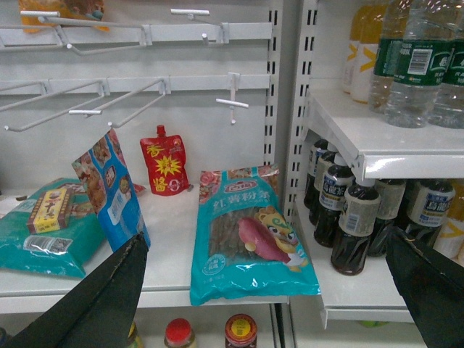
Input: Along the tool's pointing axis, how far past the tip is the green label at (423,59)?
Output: 33.8 centimetres.
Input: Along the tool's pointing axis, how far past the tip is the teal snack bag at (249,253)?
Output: 28.2 centimetres.
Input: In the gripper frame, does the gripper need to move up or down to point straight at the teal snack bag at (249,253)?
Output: Down.
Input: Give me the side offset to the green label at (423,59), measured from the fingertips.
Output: 23.9 centimetres right.
